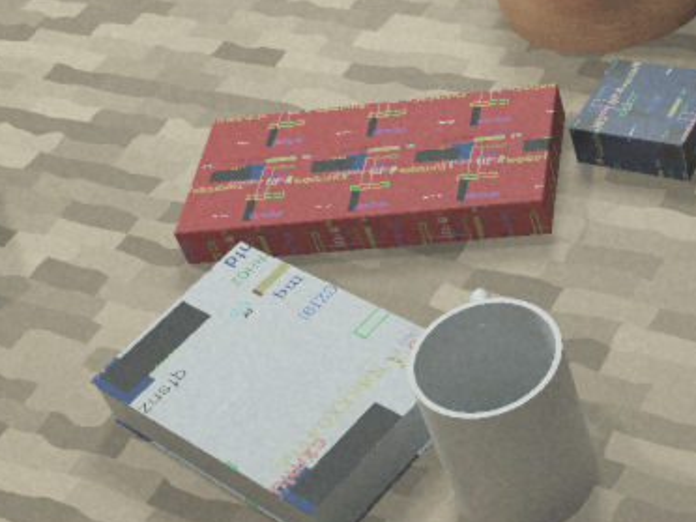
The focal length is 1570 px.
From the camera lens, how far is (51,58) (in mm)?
1262

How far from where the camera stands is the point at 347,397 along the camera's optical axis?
0.863 meters

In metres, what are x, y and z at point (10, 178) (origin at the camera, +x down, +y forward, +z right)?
(-0.060, 1.162, -0.243)

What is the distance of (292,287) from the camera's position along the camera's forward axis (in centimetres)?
93.9

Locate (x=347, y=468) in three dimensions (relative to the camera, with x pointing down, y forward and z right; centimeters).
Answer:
(10.9, 82.7, 0.0)

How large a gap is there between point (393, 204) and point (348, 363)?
13.5 centimetres

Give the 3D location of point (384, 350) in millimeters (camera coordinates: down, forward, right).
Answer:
(50, 880, 20)

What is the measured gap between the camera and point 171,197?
1.093m

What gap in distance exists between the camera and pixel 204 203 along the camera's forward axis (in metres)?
1.030

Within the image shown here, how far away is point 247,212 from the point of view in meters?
1.011

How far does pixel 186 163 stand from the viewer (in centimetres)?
111.5

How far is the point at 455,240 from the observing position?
38.46 inches

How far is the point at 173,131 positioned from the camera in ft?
3.762
